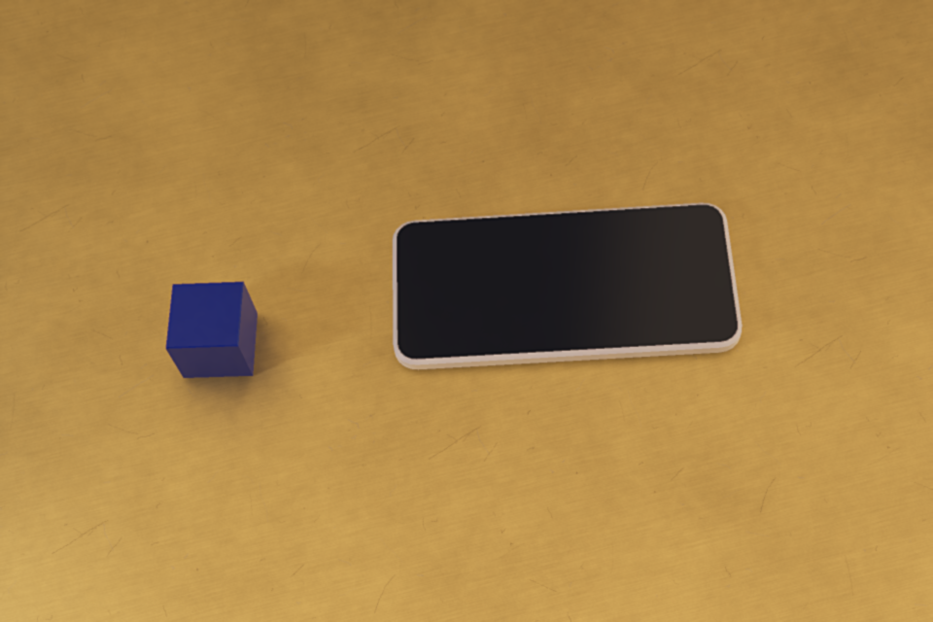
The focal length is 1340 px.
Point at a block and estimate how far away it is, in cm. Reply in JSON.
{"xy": [212, 329], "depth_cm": 58.3}
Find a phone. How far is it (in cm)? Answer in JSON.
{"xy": [564, 287], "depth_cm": 60.8}
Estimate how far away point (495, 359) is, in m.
0.59
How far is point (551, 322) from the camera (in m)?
0.60
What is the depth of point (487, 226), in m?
0.62
